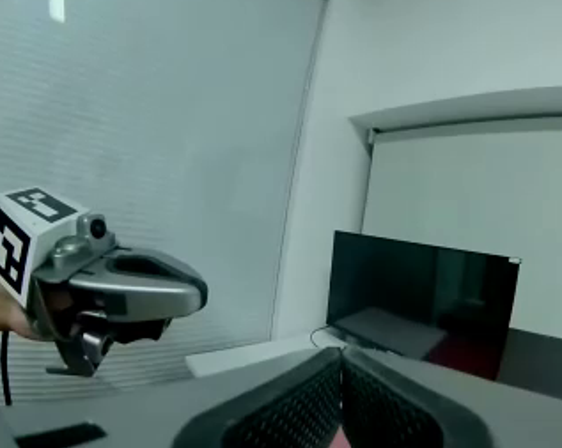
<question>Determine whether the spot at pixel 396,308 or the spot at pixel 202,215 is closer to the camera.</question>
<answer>spot at pixel 396,308</answer>
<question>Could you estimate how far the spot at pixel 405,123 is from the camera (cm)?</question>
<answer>114.2</answer>
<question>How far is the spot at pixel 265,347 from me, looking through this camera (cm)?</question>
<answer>98.5</answer>
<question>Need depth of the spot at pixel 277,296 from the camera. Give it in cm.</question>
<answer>109.0</answer>
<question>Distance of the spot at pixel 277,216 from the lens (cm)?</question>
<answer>106.7</answer>
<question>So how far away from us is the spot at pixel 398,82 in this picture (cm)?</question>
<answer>104.7</answer>
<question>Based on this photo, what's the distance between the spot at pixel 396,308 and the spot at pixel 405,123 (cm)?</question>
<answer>88.6</answer>
